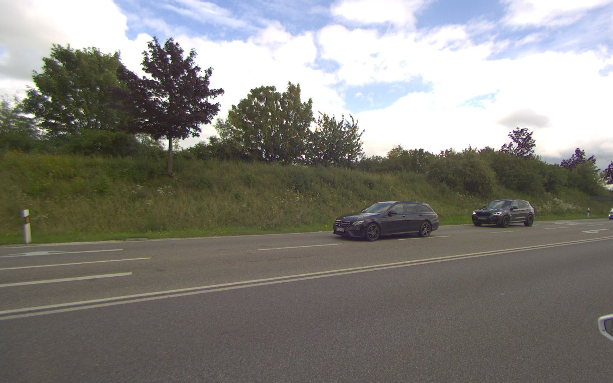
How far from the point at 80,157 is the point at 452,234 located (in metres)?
21.7

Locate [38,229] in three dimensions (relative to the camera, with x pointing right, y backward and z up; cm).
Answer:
(-1096, -1275, -137)

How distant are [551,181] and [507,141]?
7454mm

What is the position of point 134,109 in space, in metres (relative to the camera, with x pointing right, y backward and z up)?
(-9.18, -16.58, 4.27)

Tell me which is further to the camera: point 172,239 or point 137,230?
point 137,230

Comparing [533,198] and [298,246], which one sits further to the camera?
[533,198]

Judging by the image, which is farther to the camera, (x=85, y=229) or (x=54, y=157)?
(x=54, y=157)

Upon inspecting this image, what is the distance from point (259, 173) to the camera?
2198 centimetres

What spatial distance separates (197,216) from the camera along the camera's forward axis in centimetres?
1597

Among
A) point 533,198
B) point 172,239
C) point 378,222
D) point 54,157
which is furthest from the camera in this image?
point 533,198

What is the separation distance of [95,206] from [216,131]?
13968 mm

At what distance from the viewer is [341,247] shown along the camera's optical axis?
31.2ft

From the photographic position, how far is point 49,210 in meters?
13.9

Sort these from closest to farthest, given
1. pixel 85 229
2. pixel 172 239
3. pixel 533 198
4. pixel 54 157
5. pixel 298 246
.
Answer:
pixel 298 246 → pixel 172 239 → pixel 85 229 → pixel 54 157 → pixel 533 198

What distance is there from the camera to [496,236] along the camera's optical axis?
42.2 feet

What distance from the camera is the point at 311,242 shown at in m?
10.6

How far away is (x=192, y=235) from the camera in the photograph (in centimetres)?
1219

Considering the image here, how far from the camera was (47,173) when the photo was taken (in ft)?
53.1

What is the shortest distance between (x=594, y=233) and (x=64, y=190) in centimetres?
2521

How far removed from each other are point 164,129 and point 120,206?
194 inches

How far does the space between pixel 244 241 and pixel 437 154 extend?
25731mm

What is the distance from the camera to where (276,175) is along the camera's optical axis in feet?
73.0

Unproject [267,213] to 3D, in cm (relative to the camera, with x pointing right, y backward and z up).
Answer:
(-236, -1797, -110)
